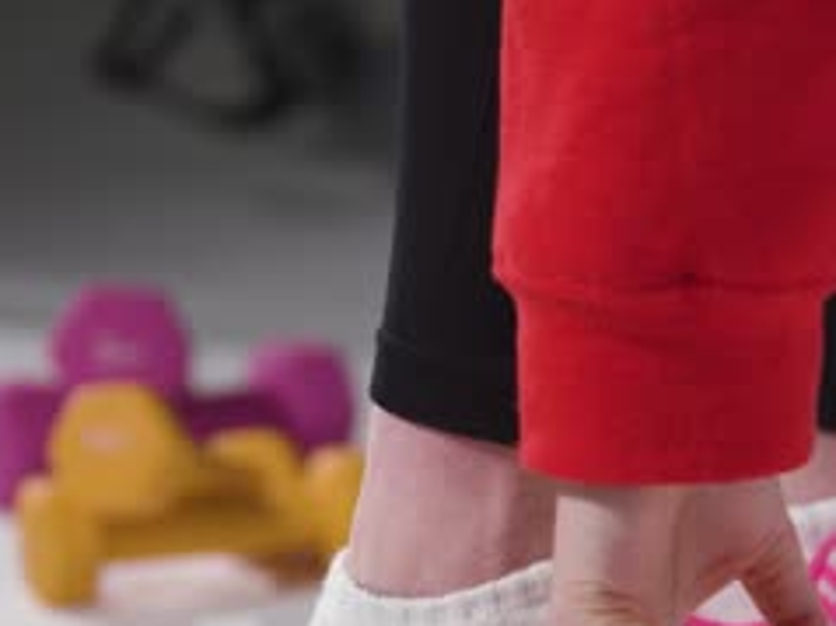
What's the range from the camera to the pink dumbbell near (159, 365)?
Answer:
2.41 m
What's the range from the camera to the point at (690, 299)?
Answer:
1.33 m
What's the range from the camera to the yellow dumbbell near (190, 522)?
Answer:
2.25 m
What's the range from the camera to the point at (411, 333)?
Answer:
1.60 m
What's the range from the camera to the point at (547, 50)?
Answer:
1.34 m
